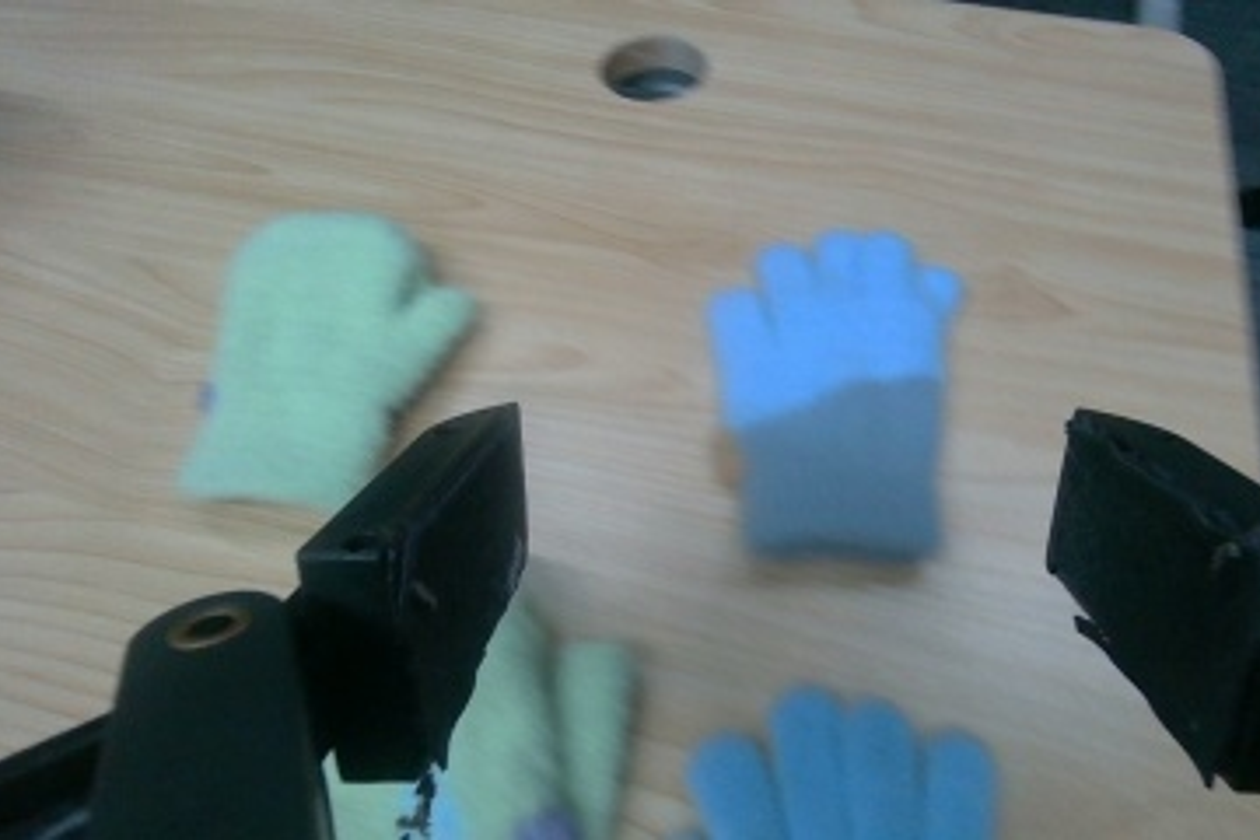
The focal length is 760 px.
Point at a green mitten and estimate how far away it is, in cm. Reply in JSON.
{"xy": [341, 330], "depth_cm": 24.9}
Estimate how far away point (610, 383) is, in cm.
26.1
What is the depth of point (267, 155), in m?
0.33
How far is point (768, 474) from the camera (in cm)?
22.5
